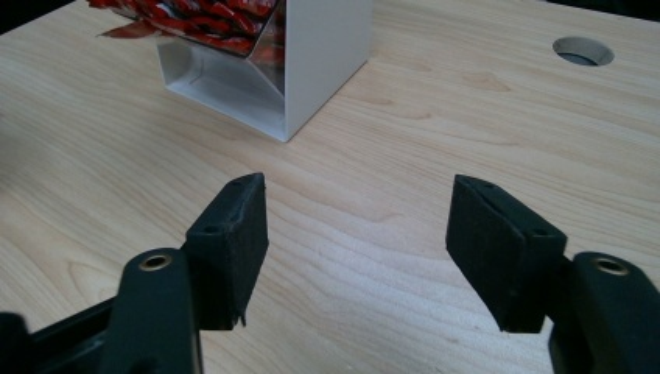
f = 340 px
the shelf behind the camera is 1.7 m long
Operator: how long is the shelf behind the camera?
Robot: 1.7 m
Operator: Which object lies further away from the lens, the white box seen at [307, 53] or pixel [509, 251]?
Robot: the white box seen at [307, 53]
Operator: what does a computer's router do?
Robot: passes data between networks
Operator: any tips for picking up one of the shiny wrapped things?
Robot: grip it gently so the wrapper doesn't tear
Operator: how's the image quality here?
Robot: it's a bit soft and grainy, with fairly dim lighting.
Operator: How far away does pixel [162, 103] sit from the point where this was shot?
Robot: 28.8 cm
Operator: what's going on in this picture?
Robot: a black two-fingered gripper is open above a light wood table, with a white holder full of shiny red packets at the top and a round hole in the tabletop.
